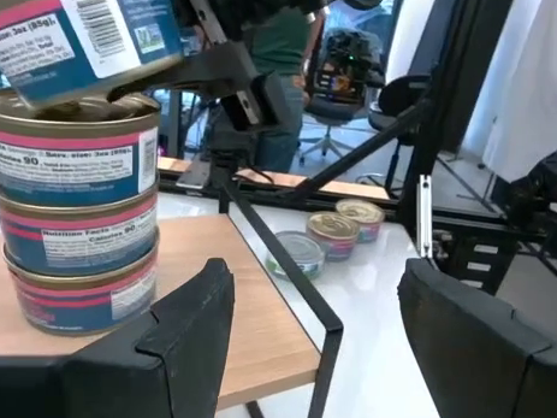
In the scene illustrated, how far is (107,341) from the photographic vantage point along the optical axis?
0.06 meters

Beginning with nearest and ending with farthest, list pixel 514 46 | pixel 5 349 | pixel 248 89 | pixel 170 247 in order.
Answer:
pixel 5 349
pixel 248 89
pixel 170 247
pixel 514 46

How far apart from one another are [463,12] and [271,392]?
640 millimetres

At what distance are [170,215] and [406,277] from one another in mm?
620

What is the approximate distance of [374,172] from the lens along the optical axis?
3195 millimetres

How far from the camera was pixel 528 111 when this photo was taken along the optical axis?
10.061ft

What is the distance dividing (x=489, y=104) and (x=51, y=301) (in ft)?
13.40

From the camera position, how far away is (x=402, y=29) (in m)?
4.02

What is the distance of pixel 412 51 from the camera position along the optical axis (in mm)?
4109

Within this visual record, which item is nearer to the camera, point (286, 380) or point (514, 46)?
point (286, 380)

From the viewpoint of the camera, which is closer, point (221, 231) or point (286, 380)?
point (286, 380)

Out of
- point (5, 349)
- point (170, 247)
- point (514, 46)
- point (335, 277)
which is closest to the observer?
point (5, 349)

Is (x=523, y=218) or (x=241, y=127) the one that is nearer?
(x=241, y=127)

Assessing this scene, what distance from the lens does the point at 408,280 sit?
0.10 m

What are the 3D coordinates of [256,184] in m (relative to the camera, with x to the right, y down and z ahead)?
(-0.043, -0.048, 0.778)

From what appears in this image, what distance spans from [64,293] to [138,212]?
0.193 ft

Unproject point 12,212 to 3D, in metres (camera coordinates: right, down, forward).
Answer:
(-0.132, 0.002, 0.192)

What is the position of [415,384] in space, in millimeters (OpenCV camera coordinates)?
(151, 193, 423)

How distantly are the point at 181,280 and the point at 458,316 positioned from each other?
0.24m

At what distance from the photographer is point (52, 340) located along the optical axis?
0.22 m

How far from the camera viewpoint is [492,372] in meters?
0.07

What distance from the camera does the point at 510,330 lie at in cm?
6.4

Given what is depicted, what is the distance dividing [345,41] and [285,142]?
1041 millimetres
